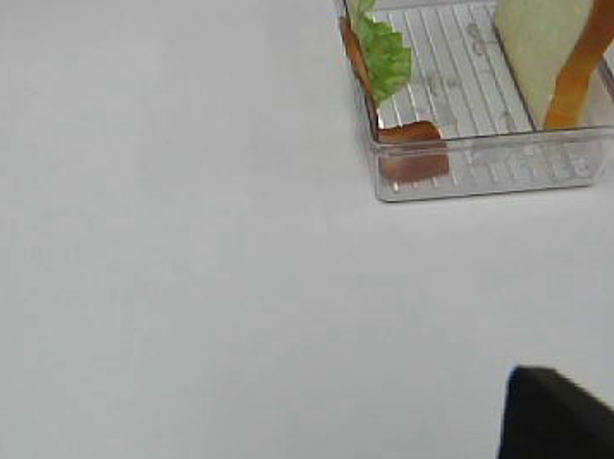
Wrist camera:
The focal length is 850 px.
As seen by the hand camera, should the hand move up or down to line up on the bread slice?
up

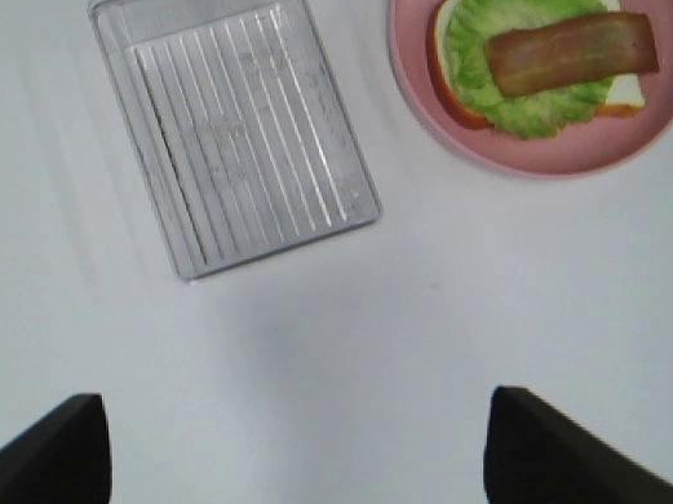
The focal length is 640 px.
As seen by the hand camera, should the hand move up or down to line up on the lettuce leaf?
up

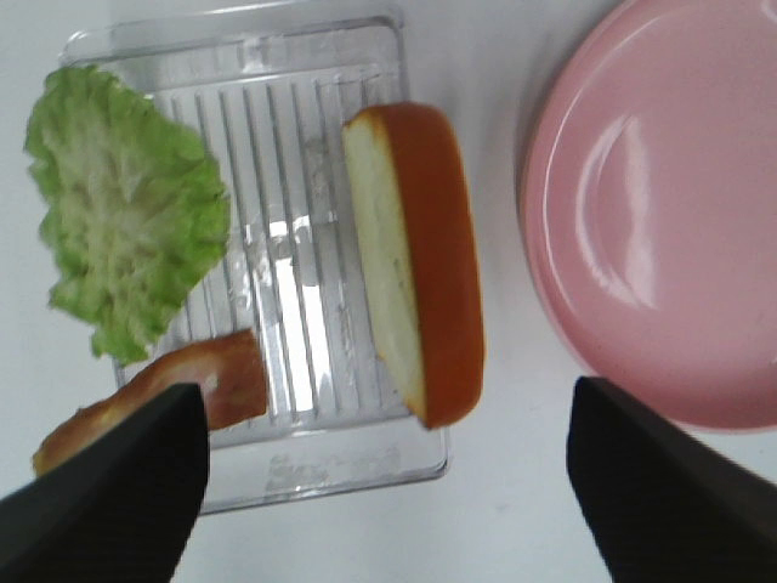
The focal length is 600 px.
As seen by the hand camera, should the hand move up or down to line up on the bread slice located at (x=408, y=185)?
up

